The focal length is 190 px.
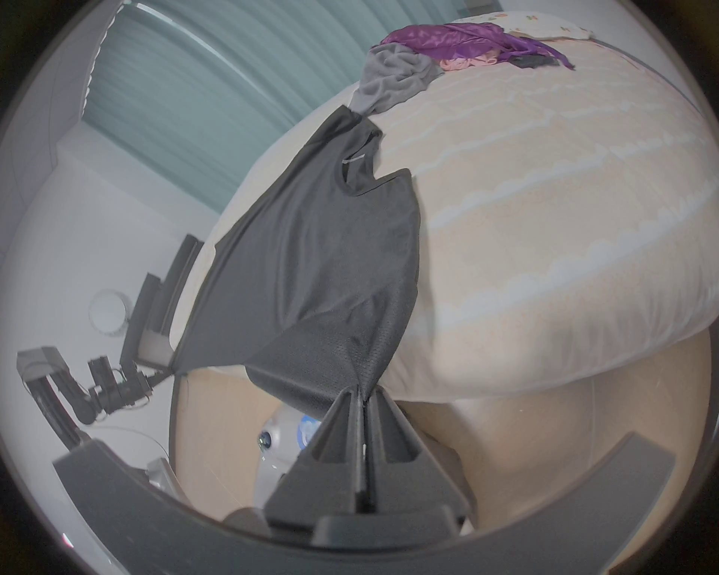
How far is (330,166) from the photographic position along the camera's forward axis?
278 millimetres

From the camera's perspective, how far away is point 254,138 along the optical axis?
1.373 meters

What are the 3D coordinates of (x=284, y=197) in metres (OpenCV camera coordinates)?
(-0.139, -0.168, 0.328)

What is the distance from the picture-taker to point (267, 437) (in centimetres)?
34.1

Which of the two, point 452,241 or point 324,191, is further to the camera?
point 324,191

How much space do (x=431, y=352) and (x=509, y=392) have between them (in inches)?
2.52

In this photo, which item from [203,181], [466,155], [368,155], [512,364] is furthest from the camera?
[203,181]

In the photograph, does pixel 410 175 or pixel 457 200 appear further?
pixel 410 175

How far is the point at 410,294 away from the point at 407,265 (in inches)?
0.90

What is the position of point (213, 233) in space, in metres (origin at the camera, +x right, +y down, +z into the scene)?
(-0.734, -0.272, 0.818)

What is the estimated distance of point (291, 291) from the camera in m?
0.210

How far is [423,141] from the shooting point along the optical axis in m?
0.197

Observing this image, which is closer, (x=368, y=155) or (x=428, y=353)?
(x=428, y=353)

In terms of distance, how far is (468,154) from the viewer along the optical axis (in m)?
0.151

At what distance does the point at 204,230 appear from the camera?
1999 mm

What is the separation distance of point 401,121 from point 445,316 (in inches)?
12.38

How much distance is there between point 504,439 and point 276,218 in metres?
0.653

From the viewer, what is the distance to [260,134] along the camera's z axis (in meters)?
1.345

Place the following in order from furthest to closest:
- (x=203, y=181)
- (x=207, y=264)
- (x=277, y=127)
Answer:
1. (x=203, y=181)
2. (x=277, y=127)
3. (x=207, y=264)

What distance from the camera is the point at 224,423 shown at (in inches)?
35.23

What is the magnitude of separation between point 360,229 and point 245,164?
2224 mm

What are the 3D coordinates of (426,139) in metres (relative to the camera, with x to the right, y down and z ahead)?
(0.083, -0.183, 0.196)

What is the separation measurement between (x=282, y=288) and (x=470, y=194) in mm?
213
